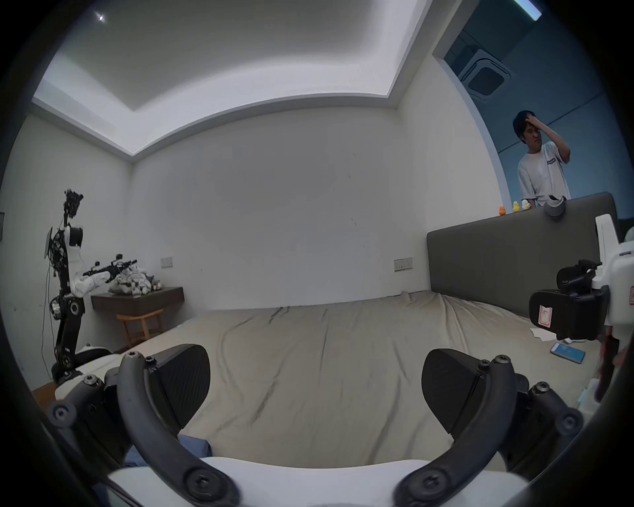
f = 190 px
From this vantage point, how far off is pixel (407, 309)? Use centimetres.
Pixel (407, 309) is at a depth of 107.1 cm.
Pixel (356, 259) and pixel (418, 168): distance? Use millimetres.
Pixel (356, 259) and pixel (418, 168) are 1029 mm apart.
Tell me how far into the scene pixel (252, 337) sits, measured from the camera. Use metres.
Pixel (252, 337) appears at a camera distance of 0.898 m.
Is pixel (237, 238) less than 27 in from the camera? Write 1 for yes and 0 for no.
0
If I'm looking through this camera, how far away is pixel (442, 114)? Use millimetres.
The depth of pixel (442, 114) is 913 mm.
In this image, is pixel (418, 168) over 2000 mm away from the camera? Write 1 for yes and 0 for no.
0
